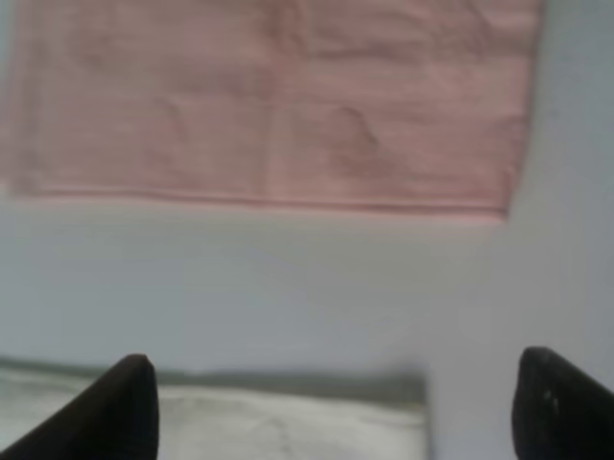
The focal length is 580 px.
Range to the spot at pixel column 322, row 363? In cm, please.
=> 28.1 cm
Range to the spot at pixel column 312, row 72? In cm, please.
=> 27.8 cm
Range to the spot at pixel column 39, row 219? In cm, please.
=> 27.9 cm
Range to the spot at pixel column 48, row 315? In cm, please.
=> 27.6 cm
Range to the spot at pixel column 524, row 45? In cm, please.
=> 27.0 cm
Range to the spot at pixel column 196, row 255? In cm, please.
=> 27.9 cm
